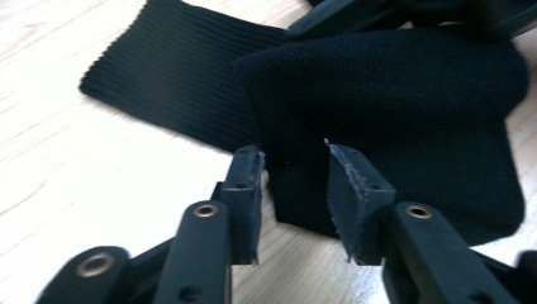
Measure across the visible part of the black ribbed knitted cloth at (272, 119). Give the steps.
Actual size ≈ 17.4 cm
Edges: (106, 103), (508, 143)
Size in the image = √((508 − 106)² + (143 − 103)²) = 404 px
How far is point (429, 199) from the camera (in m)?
0.098
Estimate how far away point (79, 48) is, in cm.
14.6
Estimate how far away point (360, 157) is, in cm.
8.6
